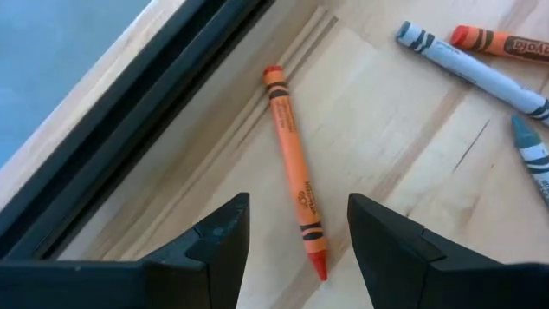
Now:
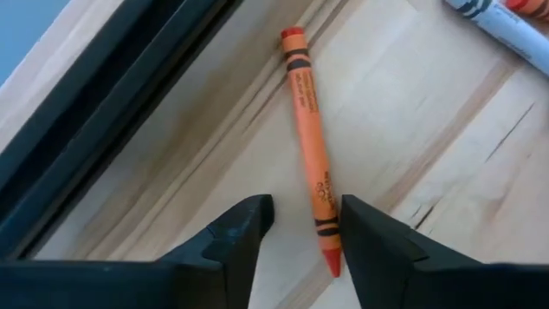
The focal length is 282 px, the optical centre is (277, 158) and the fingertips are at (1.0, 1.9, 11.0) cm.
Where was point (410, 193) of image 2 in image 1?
[384, 202]
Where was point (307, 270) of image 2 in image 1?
[295, 273]
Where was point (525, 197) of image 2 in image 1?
[491, 203]
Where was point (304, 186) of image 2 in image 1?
[288, 195]
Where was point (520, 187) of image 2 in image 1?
[486, 194]
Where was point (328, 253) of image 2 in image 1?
[313, 256]
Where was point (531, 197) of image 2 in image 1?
[496, 203]
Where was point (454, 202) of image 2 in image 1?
[427, 210]
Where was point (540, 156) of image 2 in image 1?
[503, 166]
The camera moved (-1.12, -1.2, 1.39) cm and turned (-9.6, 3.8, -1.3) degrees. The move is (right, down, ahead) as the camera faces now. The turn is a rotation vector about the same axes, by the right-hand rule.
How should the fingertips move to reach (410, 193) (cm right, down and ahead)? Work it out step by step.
Same point in image 1: (384, 202)
Lens distortion: small
With the camera's turn undone = (384, 202) rotated by (9.6, -3.8, 1.3) degrees = (361, 156)
Shift in x = 361 - 410 = -49 px
Pixels from centre = 361 - 277 = 84 px
Depth = (focal length * move right - pixels from centre * move ahead) / shift = (282 * (-1.12) - 84 * 1.39) / (-49) = (-315.84 - 116.76) / (-49) = -432.6 / (-49) = 8.8 cm
Right of the camera = (x - centre x) * depth / focal length = (410 - 277) * 8.8 / 282 = 4.2 cm
Down from the camera = (y - centre y) * depth / focal length = (193 - 158) * 8.8 / 282 = 1.1 cm
Offset = (right, down, depth) - fingertips = (4.2, 1.1, 8.8) - (1.0, 1.9, 11.0) = (3.2, -0.8, -2.2) cm
Between the fingers? maybe
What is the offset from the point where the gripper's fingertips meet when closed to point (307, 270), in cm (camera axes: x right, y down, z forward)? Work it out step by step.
Same point in image 1: (295, 273)
Lens distortion: small
With the camera's turn undone = (295, 273) rotated by (9.6, -3.8, 1.3) degrees = (274, 221)
Shift in y = 221 - 270 = -49 px
Pixels from centre = 221 - 158 = 63 px
Depth = (focal length * move down - pixels from centre * move ahead) / shift = (282 * (-1.2) - 63 * 1.39) / (-49) = (-338.4 - 87.57) / (-49) = -425.97 / (-49) = 8.7 cm
Right of the camera = (x - centre x) * depth / focal length = (307 - 277) * 8.7 / 282 = 0.9 cm
Down from the camera = (y - centre y) * depth / focal length = (270 - 158) * 8.7 / 282 = 3.5 cm
Offset = (right, down, depth) - fingertips = (0.9, 3.5, 8.7) - (1.0, 1.9, 11.0) = (-0.1, 1.6, -2.3) cm
Between the fingers? maybe
